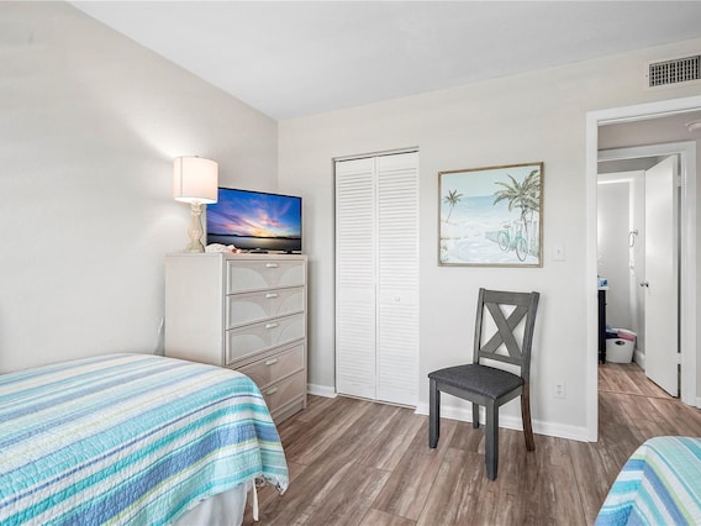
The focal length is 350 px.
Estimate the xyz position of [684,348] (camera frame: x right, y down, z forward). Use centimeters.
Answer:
(277, 71, 283)

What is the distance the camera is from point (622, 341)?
3.92 metres

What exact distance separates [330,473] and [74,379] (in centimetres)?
135

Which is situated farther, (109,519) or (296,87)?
(296,87)

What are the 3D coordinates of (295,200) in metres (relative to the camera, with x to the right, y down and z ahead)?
(-0.47, -0.54, 3.04)

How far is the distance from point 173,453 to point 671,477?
147 cm

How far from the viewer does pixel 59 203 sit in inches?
71.5

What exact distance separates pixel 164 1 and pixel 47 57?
63 cm

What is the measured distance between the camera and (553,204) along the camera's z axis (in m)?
2.38

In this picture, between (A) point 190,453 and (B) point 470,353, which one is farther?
(B) point 470,353

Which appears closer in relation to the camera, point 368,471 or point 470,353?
point 368,471

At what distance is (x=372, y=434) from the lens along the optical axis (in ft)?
8.11

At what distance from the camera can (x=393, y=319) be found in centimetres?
301

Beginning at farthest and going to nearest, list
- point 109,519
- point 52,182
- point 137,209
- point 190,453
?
point 137,209 → point 52,182 → point 190,453 → point 109,519

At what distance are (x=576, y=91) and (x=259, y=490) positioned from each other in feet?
10.3

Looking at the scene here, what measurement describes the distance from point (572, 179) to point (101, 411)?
2794 millimetres

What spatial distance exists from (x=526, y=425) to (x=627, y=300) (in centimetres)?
342

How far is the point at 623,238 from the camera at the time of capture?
4474 mm

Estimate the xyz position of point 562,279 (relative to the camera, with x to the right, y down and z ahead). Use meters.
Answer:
(1.46, 0.12, 2.37)

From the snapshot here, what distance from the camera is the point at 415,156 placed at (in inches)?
114

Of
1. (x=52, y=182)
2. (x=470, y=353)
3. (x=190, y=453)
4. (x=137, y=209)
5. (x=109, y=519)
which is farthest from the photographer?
(x=470, y=353)

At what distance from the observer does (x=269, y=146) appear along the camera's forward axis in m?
3.30

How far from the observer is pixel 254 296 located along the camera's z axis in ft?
7.75
